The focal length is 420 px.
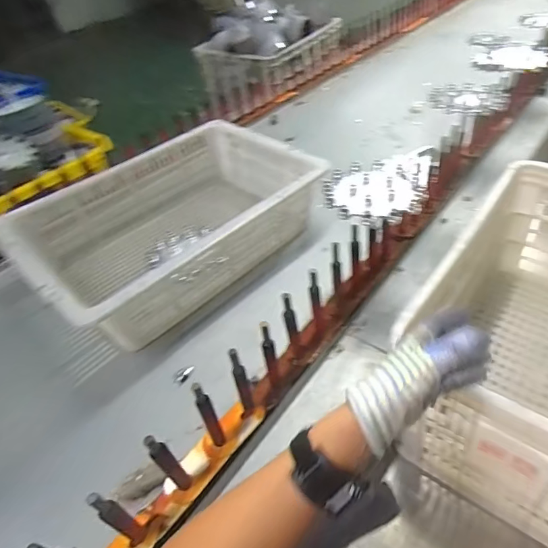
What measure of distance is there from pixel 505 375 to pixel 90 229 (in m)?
0.866

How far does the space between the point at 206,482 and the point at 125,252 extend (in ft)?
1.805

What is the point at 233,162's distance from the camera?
3.281 feet

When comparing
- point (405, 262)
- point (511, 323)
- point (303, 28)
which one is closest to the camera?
point (405, 262)

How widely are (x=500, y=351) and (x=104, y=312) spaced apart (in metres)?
0.690

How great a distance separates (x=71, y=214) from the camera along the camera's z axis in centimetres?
91.6

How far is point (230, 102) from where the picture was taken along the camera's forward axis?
3.997 ft

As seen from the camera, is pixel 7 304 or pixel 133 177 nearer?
pixel 7 304

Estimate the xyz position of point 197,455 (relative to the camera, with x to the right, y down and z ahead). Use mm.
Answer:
(-86, 216, 544)

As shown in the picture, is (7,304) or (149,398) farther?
(7,304)

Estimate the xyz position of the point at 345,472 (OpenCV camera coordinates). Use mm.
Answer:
(64, 167, 366)

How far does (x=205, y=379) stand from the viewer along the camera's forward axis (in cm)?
66.1

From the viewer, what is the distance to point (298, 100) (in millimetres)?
1297

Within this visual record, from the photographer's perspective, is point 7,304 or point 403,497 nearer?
point 403,497

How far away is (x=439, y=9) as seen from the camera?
1742 mm

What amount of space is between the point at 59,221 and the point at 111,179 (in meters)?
0.135

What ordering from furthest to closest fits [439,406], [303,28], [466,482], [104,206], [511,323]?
[303,28], [104,206], [511,323], [466,482], [439,406]

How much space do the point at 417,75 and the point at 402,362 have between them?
1286 millimetres

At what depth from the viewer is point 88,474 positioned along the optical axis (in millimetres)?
623

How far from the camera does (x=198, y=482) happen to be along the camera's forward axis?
519 millimetres

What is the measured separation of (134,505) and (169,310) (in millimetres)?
277

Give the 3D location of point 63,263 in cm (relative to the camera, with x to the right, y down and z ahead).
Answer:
(-39.1, -2.5, 88.3)

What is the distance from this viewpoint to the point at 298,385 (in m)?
0.607
